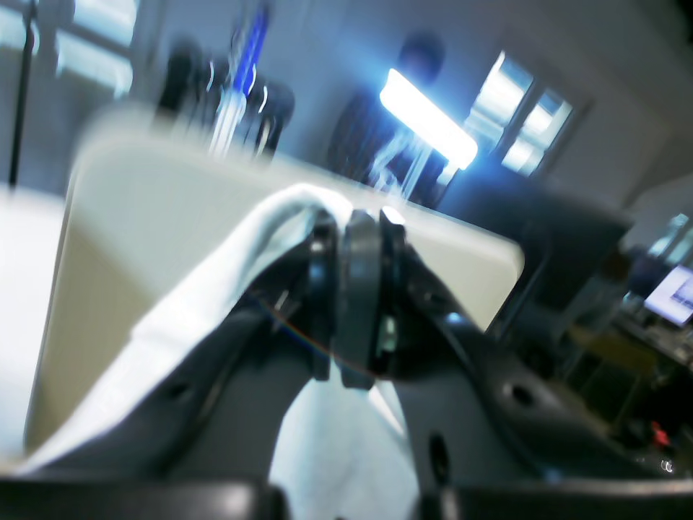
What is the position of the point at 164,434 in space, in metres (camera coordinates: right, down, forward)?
(-0.024, 0.023, 0.053)

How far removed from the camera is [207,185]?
1.476ft

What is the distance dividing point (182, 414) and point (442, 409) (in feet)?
0.147

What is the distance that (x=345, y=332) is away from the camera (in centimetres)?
9.6

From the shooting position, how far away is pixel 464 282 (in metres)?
0.616

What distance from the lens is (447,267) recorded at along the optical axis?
0.603 m

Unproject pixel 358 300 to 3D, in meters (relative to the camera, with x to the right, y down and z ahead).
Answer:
(0.003, 0.010, 0.093)

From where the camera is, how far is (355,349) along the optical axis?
9.7 cm

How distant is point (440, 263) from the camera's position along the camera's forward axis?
59.8cm

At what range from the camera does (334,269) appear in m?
0.097

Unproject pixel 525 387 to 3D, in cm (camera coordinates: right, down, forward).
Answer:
(3.0, 2.1, 6.4)

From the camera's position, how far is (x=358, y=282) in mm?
93

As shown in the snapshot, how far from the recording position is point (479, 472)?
6.0cm
